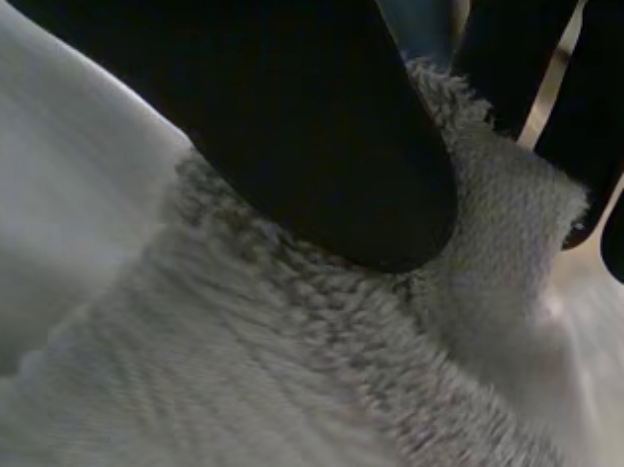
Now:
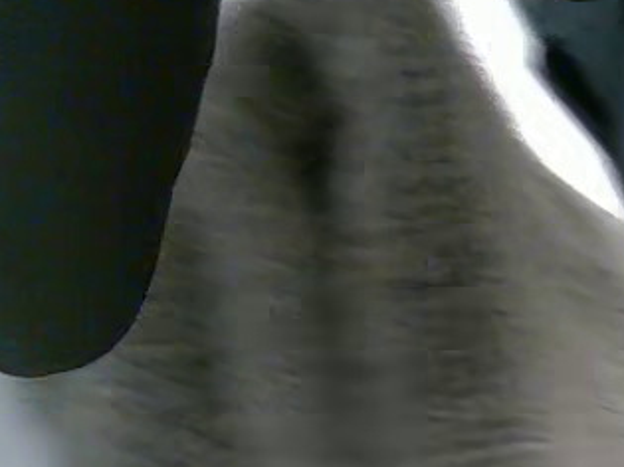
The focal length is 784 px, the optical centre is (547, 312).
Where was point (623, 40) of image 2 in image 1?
out of view
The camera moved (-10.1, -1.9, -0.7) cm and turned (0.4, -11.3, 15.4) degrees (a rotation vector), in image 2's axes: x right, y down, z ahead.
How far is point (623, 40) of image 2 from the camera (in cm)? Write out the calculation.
Match in image 1: out of view, so can't triangulate
Estimated depth ≈ 49.3 cm
